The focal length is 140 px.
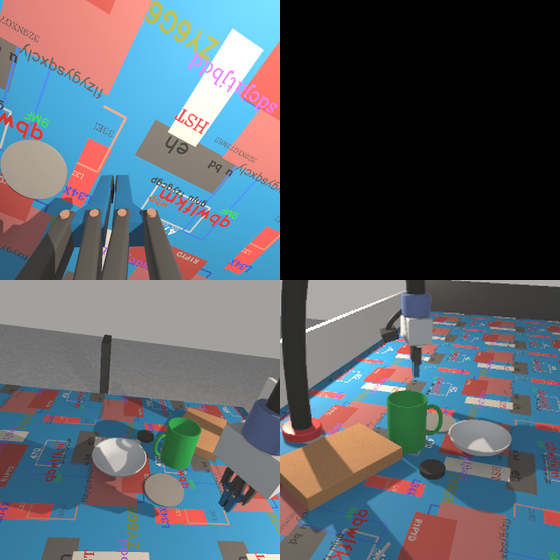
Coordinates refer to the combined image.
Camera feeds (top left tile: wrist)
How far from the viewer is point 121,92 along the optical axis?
170mm

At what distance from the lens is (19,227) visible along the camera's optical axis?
0.211m

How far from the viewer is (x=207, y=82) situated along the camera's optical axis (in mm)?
178

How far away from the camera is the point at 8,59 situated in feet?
0.480

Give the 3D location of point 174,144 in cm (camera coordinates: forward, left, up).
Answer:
(19.6, -4.6, -0.6)

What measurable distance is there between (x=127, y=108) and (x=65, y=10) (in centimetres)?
12.6

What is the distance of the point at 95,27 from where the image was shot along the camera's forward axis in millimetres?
149

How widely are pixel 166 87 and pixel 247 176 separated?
180 millimetres

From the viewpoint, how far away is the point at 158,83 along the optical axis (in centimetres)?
17.2

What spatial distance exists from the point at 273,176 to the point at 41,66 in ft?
1.165

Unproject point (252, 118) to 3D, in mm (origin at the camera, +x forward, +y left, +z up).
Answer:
(196, -146, 28)

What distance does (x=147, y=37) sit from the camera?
0.516 feet

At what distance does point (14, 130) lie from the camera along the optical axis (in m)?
0.169

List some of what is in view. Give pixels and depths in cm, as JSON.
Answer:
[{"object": "coaster", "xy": [34, 169], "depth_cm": 18.2}]

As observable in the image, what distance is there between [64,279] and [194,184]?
31.1 cm
